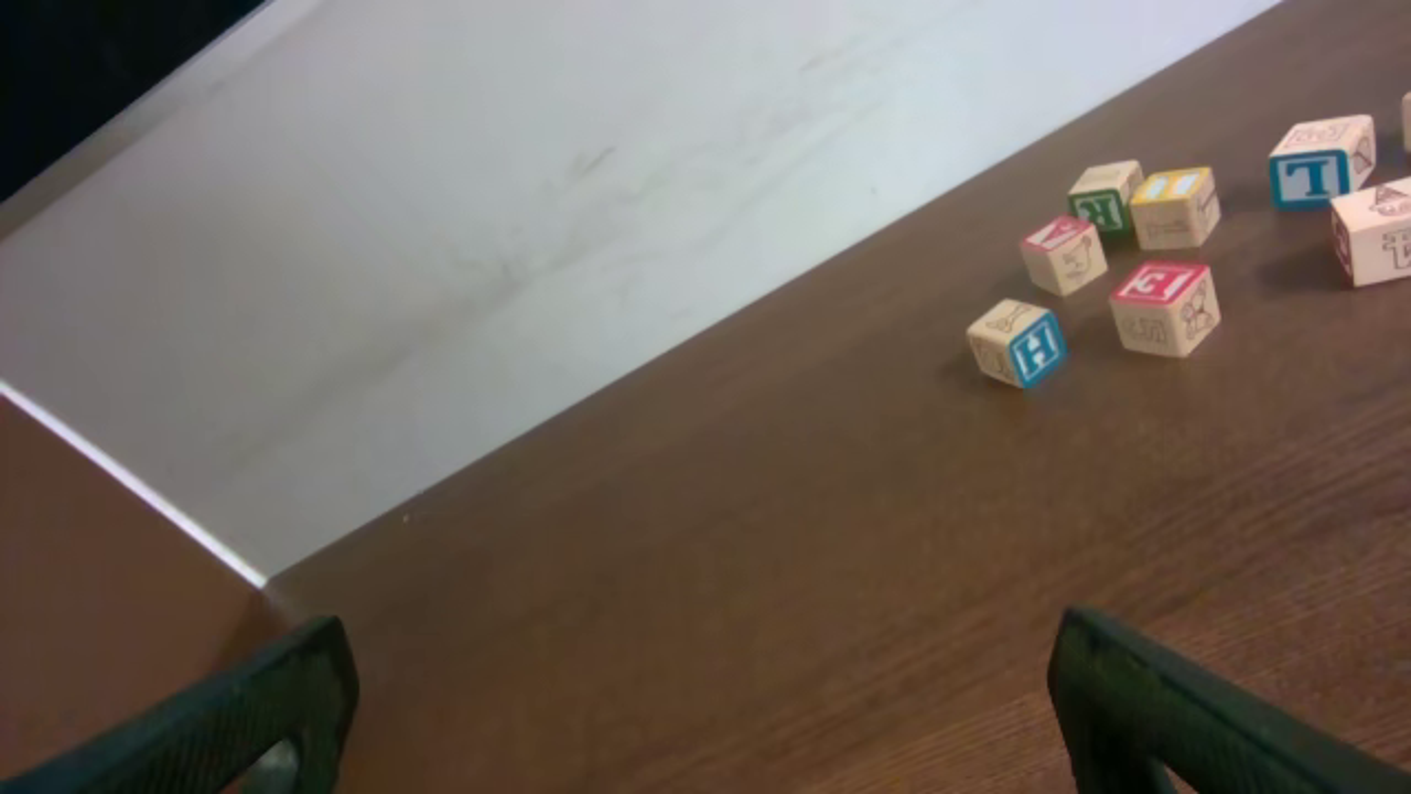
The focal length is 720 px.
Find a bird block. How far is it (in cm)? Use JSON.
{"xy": [1162, 301], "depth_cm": 31.0}
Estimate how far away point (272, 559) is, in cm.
71.0
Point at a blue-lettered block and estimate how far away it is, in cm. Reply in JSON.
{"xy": [1326, 153], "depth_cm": 33.2}
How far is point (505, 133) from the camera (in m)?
0.539
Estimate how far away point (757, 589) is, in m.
0.348
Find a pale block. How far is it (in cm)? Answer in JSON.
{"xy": [1061, 252], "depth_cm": 38.5}
